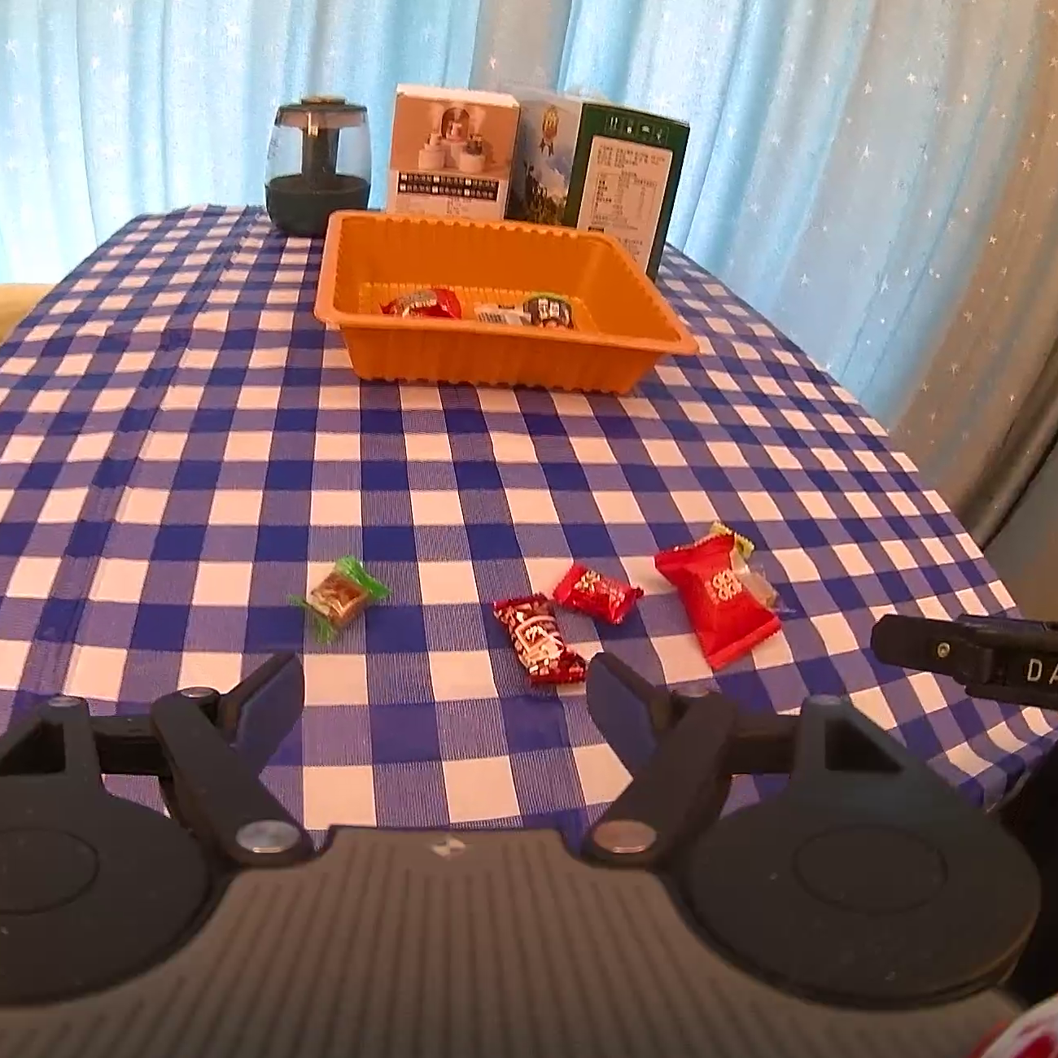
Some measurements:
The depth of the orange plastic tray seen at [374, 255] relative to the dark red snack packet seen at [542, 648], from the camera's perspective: farther.
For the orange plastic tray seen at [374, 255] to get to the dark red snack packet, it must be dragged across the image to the right.
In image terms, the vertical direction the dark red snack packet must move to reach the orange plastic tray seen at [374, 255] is up.
